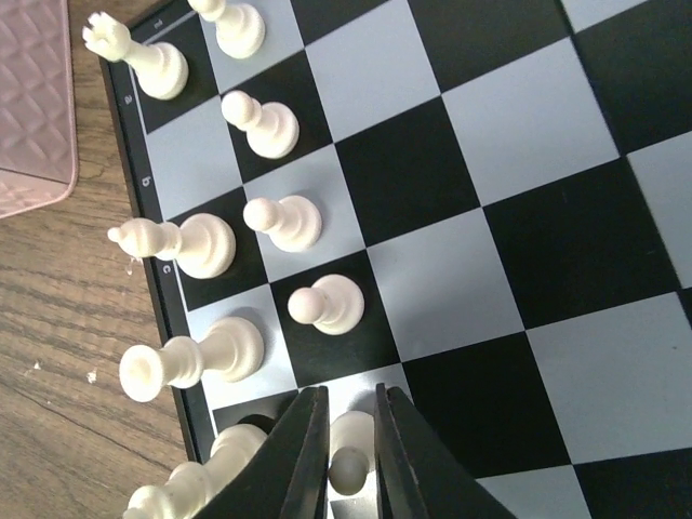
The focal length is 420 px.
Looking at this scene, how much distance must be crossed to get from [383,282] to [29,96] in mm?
161

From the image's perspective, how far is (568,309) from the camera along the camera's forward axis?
0.10 metres

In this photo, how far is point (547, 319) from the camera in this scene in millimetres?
98

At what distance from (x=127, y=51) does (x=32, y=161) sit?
0.07 metres

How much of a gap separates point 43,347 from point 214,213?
11.7 centimetres

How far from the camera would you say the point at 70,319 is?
178 mm

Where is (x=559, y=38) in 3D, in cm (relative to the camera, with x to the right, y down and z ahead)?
(5.2, -5.3, 10.0)

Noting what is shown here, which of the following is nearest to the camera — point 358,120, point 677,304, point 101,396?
point 677,304

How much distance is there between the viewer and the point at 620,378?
93 millimetres

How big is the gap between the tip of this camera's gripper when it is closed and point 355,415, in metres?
0.02

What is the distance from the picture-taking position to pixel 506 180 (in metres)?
0.10

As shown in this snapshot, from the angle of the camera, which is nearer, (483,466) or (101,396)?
(483,466)

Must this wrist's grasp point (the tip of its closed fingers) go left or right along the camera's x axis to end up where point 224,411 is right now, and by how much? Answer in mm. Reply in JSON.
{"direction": "left", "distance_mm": 38}

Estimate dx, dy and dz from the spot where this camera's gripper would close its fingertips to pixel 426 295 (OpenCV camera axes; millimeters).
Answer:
(20, -25, 13)

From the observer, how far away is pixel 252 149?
129mm

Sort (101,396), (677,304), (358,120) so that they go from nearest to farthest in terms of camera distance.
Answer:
(677,304) < (358,120) < (101,396)

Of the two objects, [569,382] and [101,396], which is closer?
[569,382]

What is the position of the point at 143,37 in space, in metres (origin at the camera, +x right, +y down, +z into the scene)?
(-0.071, -0.079, 0.148)

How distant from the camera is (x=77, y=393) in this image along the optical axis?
0.576 ft

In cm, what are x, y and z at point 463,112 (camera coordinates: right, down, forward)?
(3.0, -3.7, 10.7)

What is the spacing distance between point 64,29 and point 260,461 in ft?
0.69

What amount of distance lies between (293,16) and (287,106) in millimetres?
28

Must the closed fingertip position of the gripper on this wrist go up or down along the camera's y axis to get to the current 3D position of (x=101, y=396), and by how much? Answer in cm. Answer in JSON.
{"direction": "down", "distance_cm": 2.1}

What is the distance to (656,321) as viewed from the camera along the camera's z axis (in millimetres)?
91

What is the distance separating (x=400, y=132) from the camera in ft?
0.37

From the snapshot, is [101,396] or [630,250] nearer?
[630,250]

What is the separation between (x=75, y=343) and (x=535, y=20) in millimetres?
201
